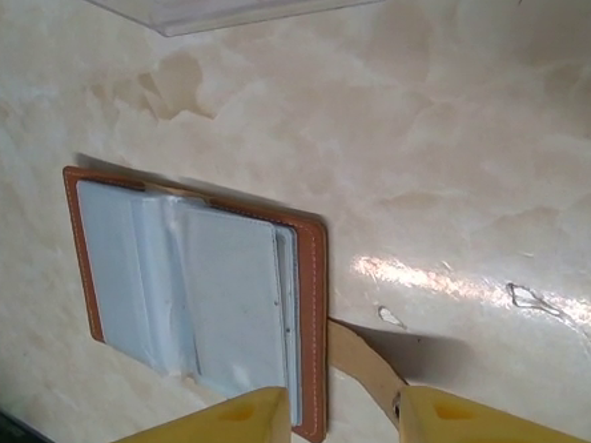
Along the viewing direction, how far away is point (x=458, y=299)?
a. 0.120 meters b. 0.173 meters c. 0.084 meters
b

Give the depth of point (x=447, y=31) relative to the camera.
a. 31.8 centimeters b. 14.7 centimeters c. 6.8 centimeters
b

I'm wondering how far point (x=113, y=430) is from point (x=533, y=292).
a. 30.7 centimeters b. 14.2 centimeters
a

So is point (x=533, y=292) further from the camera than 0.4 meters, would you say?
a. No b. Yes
a

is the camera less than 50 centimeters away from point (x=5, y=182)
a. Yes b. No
a

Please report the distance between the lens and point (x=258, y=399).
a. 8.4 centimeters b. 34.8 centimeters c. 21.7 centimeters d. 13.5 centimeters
a

